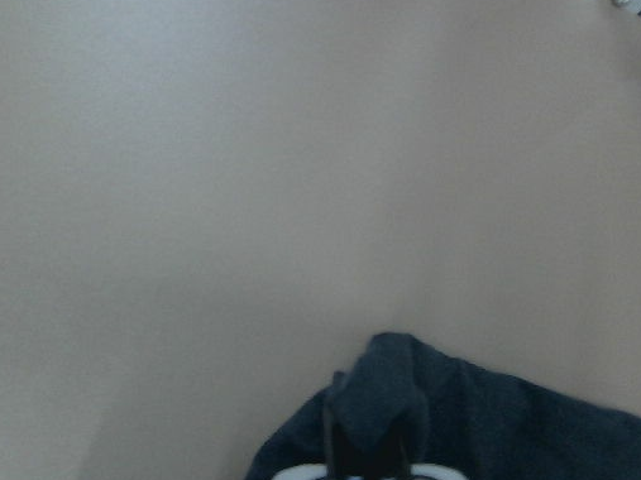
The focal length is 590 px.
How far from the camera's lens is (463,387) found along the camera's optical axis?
0.676 ft

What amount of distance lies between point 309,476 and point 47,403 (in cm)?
8.7

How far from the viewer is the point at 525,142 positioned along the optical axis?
27.0 centimetres

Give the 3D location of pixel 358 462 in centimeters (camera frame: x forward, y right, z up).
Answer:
(12.6, 0.8, -4.7)

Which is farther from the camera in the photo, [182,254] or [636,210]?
[636,210]

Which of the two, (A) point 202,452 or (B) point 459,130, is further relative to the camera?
(B) point 459,130

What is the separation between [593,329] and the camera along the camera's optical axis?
0.236m

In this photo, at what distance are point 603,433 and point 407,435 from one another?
11.8 centimetres

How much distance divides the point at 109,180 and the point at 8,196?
0.103 feet

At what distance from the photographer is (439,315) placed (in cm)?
21.7

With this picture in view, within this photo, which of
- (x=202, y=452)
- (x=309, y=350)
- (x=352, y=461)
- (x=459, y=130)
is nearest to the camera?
(x=352, y=461)

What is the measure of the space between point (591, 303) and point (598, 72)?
13.7cm

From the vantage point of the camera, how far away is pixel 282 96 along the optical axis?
239 mm

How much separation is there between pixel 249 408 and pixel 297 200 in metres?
0.078

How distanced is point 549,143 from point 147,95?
0.592 ft

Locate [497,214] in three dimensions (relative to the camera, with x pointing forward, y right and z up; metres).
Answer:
(0.246, 0.074, 0.011)

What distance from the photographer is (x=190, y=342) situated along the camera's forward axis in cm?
18.4

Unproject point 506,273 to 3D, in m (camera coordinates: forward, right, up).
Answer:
(0.234, 0.073, -0.013)

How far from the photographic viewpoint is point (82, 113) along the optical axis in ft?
0.685

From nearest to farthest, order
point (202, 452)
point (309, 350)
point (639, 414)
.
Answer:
1. point (202, 452)
2. point (309, 350)
3. point (639, 414)

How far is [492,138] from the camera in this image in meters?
0.265

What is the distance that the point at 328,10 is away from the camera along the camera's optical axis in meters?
0.265
